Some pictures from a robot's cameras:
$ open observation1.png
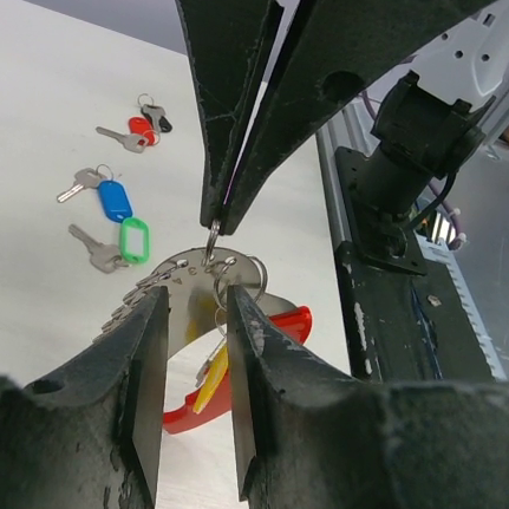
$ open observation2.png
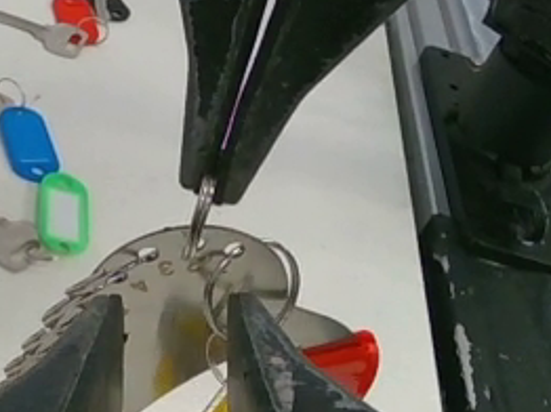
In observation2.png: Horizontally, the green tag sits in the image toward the left.
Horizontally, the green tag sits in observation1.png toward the left.
